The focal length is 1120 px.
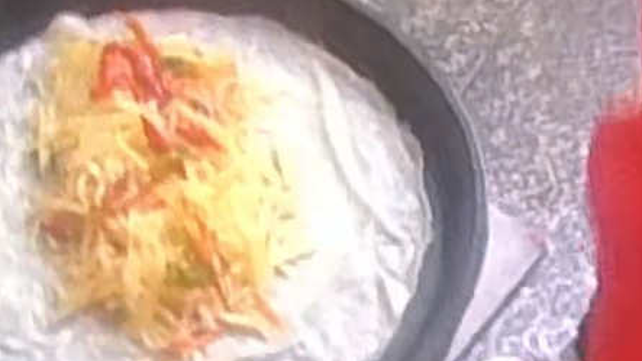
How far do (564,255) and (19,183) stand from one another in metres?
0.728

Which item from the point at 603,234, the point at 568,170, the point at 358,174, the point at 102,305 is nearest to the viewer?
the point at 603,234

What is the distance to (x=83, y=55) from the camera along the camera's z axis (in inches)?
25.92

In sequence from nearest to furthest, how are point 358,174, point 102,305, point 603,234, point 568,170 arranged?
point 603,234 < point 102,305 < point 358,174 < point 568,170

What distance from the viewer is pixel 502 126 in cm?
130.9

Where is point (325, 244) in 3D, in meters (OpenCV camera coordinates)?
(0.002, 0.033, 0.590)

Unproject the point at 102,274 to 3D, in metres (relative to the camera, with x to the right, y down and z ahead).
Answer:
(-0.109, 0.047, 0.555)

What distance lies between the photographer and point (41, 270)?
1.851ft

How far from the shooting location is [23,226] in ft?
1.918

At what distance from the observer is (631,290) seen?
0.311 m

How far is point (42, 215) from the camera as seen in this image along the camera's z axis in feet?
1.924

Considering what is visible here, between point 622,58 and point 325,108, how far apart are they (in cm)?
82.7

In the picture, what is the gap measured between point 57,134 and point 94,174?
0.046 meters

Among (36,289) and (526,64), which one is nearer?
(36,289)

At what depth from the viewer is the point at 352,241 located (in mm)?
595

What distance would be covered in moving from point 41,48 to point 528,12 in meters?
0.907

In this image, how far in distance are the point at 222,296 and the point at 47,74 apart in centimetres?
19.4

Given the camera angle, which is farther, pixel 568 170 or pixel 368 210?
pixel 568 170

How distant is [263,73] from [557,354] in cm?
48.5

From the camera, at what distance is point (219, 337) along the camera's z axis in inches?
21.58

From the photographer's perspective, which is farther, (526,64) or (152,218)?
(526,64)

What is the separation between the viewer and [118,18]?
675mm

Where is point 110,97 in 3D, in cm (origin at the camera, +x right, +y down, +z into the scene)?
(-11.6, -4.6, 61.6)
